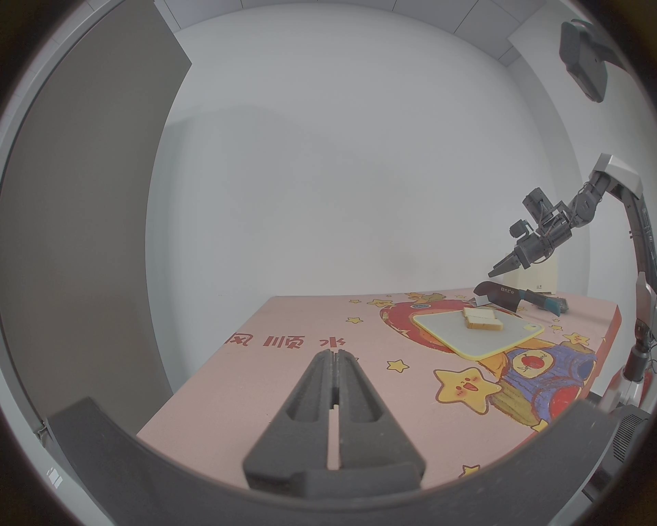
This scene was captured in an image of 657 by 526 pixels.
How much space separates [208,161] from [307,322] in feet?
2.260

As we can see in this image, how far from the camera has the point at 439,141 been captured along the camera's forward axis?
0.633 m

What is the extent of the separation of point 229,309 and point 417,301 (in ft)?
2.117

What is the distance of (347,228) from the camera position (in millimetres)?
620

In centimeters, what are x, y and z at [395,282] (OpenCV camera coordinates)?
(23.8, 7.3, 64.1)

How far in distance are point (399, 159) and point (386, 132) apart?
12.8 cm

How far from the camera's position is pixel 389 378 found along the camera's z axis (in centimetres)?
18.9

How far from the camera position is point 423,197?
0.642 m

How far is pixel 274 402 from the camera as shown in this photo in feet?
0.491

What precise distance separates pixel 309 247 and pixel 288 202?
0.173 metres

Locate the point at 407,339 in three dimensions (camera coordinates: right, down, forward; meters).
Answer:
(0.133, 0.135, 0.283)

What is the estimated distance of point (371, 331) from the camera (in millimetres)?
327

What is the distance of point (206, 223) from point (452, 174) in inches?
40.02

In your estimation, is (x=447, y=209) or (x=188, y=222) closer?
(x=188, y=222)

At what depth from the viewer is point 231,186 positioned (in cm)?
57.2

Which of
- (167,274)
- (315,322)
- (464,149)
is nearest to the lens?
(315,322)

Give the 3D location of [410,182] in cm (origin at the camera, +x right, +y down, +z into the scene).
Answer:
(31.1, -31.1, 63.4)

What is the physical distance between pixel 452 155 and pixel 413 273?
0.568 metres

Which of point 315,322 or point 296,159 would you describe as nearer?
point 315,322

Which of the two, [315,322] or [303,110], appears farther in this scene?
[303,110]

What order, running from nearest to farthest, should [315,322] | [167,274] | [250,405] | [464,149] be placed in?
[250,405] → [315,322] → [167,274] → [464,149]

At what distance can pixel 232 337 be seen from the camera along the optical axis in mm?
282

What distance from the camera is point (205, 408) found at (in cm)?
12.2
